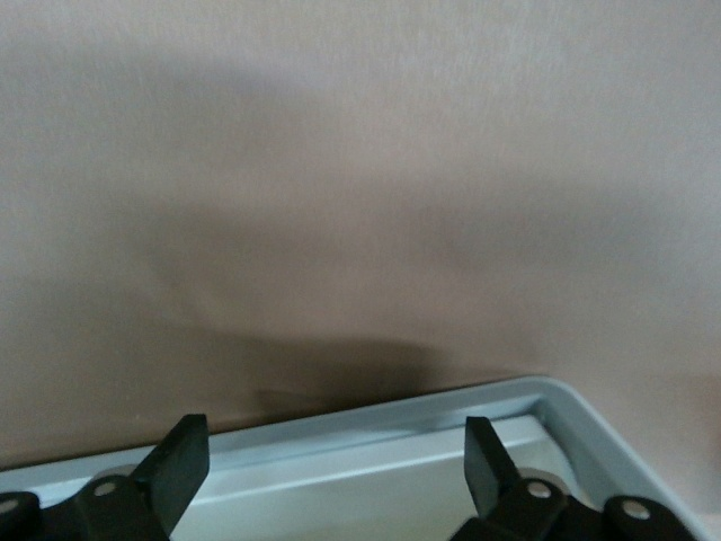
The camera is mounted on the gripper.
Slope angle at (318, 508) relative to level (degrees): 1
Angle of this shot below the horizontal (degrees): 66
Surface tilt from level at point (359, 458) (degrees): 82
